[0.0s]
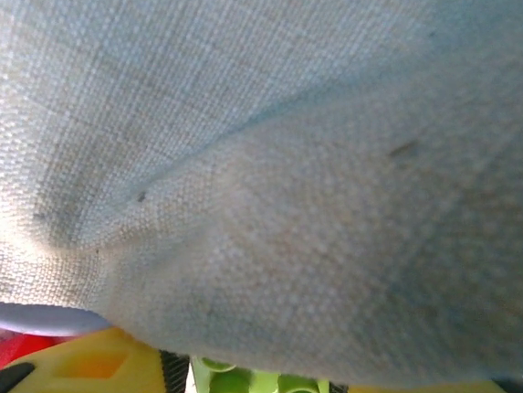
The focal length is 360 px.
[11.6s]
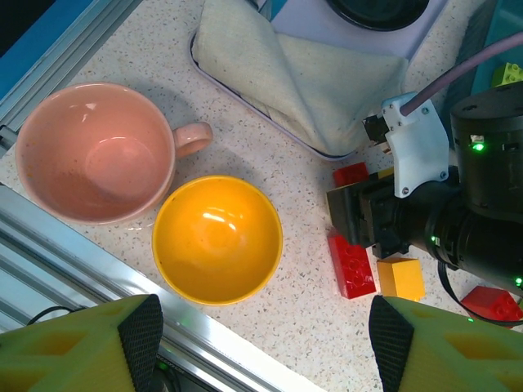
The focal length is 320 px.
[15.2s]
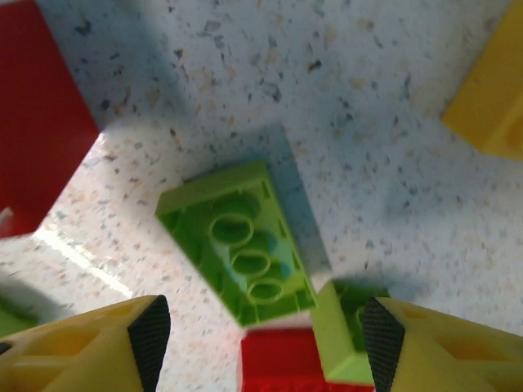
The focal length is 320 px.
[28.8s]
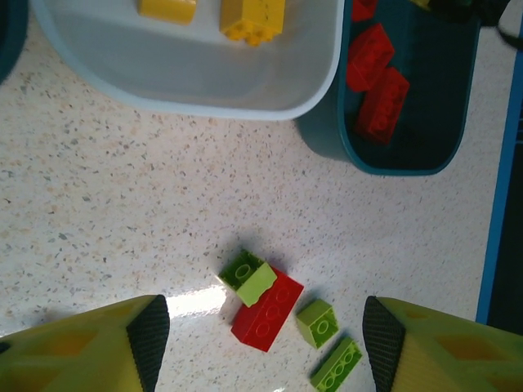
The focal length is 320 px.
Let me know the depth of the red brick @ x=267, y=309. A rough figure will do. Estimated at 26 centimetres.
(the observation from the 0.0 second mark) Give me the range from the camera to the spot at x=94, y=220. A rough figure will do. Looks like 6 centimetres.
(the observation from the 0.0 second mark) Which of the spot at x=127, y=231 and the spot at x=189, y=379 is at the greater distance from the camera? The spot at x=189, y=379 lies farther out.
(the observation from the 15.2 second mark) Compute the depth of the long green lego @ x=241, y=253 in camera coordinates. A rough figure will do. Around 10 centimetres.
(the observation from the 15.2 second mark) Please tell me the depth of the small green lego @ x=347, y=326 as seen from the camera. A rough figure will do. I'd estimate 12 centimetres.
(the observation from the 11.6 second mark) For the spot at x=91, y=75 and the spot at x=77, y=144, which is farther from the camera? The spot at x=91, y=75, it's more distant.
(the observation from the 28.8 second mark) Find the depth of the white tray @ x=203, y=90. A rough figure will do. The white tray @ x=203, y=90 sits about 22 centimetres away.
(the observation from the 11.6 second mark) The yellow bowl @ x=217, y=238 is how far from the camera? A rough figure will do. Estimated at 32 centimetres.
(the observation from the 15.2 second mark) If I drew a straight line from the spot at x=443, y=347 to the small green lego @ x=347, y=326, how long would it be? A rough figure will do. Roughly 5 centimetres in a straight line.
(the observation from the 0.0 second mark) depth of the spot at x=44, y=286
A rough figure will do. 7 centimetres, roughly.
